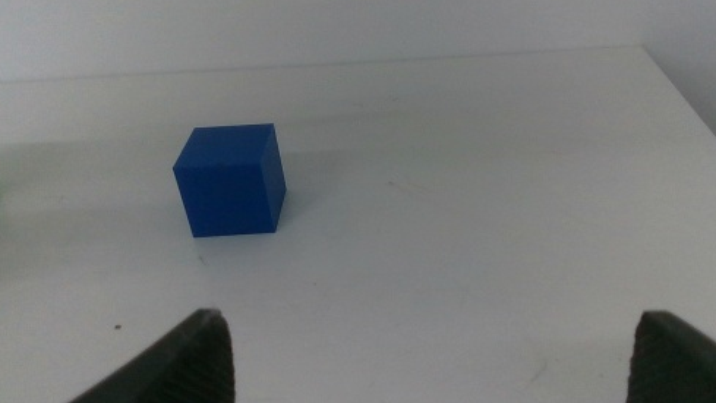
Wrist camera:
(1) Camera distance of the surface at (183, 290)?
A. 94.0 centimetres B. 37.3 centimetres C. 59.3 centimetres D. 23.5 centimetres
Solution: B
(2) Camera distance of the surface at (510, 82)?
A. 37.7 centimetres B. 57.0 centimetres
Solution: B
(3) Camera distance of the surface at (482, 126)?
A. 50.9 centimetres B. 23.6 centimetres C. 34.6 centimetres D. 74.7 centimetres
Solution: A
(4) Camera distance of the surface at (410, 150)?
A. 48.8 centimetres B. 73.2 centimetres
Solution: A
(5) Camera distance of the surface at (303, 40)?
A. 64.2 centimetres B. 31.5 centimetres C. 131.1 centimetres
Solution: A
